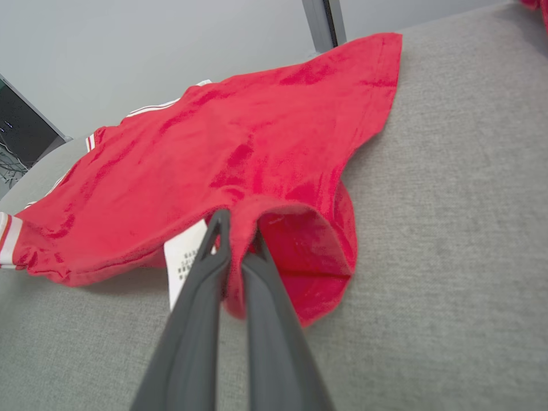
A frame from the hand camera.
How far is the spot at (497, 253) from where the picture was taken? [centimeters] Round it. approximately 13 cm
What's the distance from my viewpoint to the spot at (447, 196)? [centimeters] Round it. approximately 16 cm
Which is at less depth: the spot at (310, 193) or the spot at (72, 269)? the spot at (310, 193)
